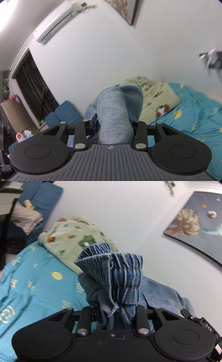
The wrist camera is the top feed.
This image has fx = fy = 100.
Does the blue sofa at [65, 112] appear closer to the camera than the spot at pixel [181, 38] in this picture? no
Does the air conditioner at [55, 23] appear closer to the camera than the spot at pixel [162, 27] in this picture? no
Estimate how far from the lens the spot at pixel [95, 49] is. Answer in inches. It's about 49.4 inches away.
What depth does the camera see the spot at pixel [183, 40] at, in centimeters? Estimated at 41.7 centimeters.
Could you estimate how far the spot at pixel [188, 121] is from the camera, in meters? The depth is 0.358 meters.
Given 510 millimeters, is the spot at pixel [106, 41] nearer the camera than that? no
